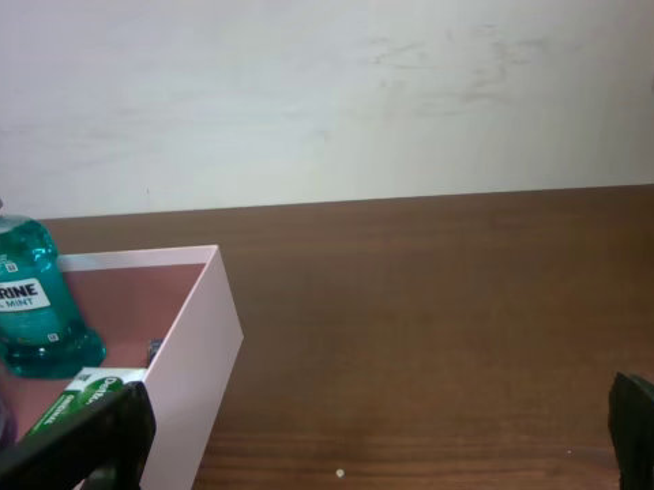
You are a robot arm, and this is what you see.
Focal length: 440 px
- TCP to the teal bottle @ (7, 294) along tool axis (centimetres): 19.3
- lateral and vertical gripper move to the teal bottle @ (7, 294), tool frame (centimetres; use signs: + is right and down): -25.4, 9.0
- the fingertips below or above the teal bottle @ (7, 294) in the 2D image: below
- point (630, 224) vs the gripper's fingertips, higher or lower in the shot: higher
